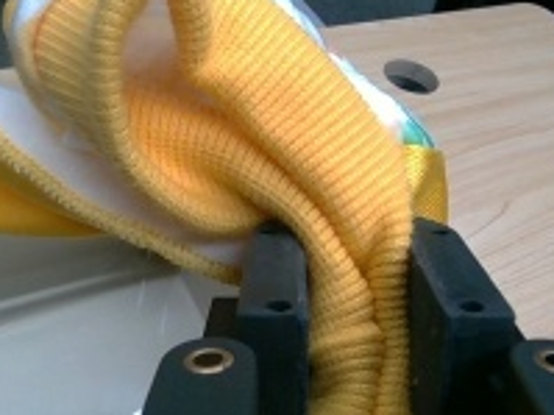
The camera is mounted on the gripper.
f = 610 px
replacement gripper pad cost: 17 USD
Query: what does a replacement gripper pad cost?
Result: 17 USD
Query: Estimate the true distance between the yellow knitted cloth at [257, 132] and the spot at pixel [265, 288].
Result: 2.6 centimetres.
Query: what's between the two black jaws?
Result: A ribbed yellow fabric is between the two black jaws.
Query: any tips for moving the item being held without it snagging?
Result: Keep a firm grip on the bunched fabric and lift it slowly so the loose folds clear the table and nearby edges.
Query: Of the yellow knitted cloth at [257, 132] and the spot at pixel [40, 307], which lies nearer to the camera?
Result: The yellow knitted cloth at [257, 132].
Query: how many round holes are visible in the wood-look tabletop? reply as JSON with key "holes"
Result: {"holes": 1}
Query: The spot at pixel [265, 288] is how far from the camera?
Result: 8.3 centimetres.
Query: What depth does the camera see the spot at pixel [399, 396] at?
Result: 9.0 centimetres.
